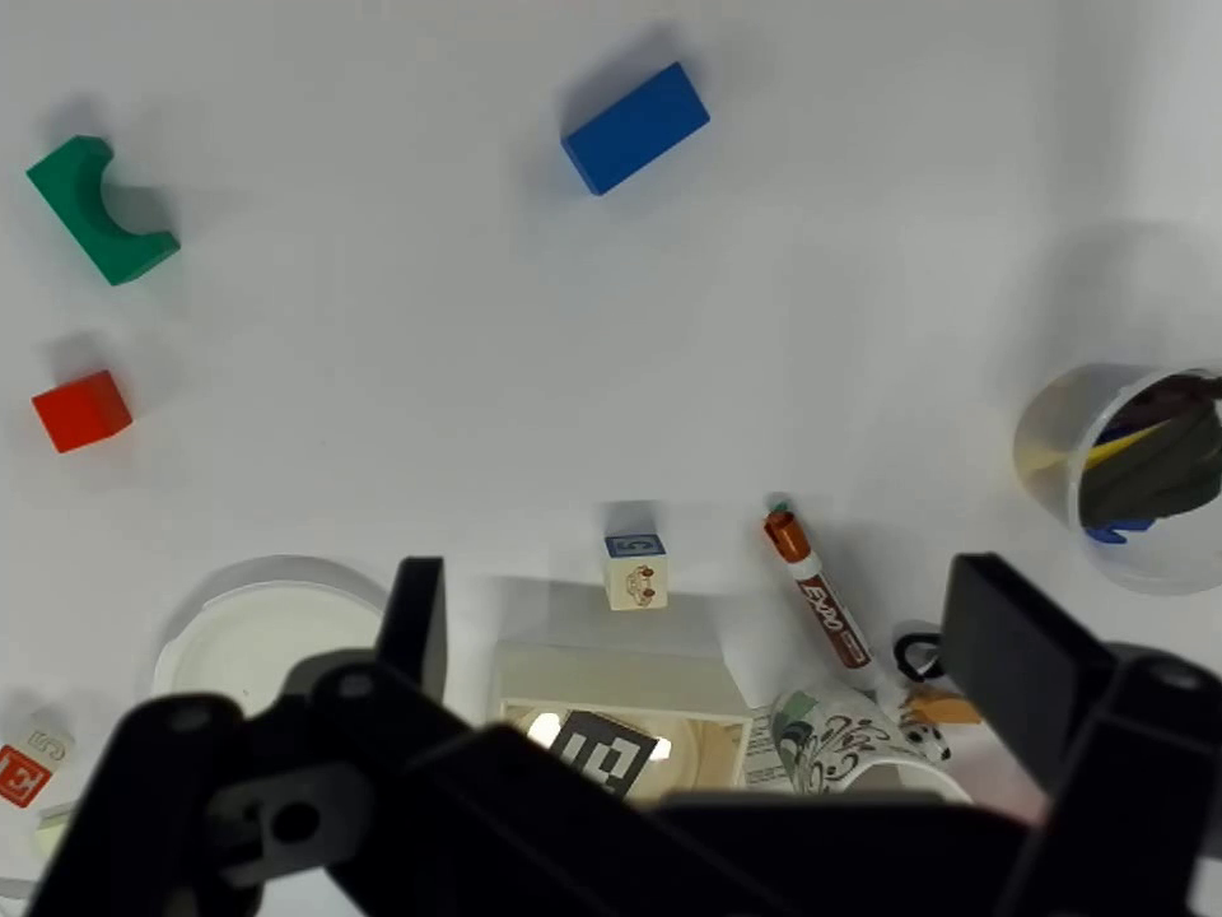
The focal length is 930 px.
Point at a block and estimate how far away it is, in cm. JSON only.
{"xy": [656, 116], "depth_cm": 42.8}
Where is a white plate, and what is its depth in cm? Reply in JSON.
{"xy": [278, 622], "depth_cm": 51.4}
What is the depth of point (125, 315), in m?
0.469
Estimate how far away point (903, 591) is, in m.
0.529
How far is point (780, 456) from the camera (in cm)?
50.3
